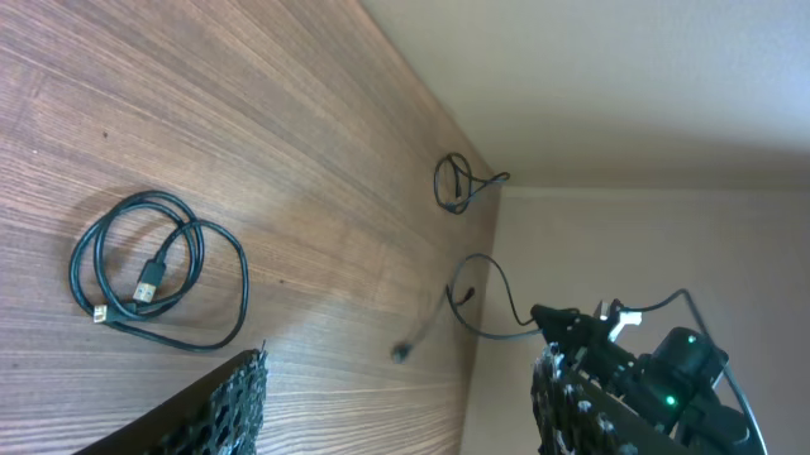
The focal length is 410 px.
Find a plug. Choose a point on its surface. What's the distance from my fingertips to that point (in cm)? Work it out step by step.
Where the fingertips would meet: at (401, 374), depth ≈ 9.5 cm
Plug: at (153, 271), depth ≈ 31.7 cm
Ahead = object depth - fingertip depth = 31.7 - 9.5 = 22.2 cm
Right of the fingertips ≈ -19.5 cm
Down from the fingertips ≈ -0.1 cm
Distance = √(ahead² + right² + down²) = √(22.2² + (-19.5)² + (-0.1)²) = 29.5 cm
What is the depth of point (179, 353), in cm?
36.4
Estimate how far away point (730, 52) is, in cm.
50.3
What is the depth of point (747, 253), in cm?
77.5
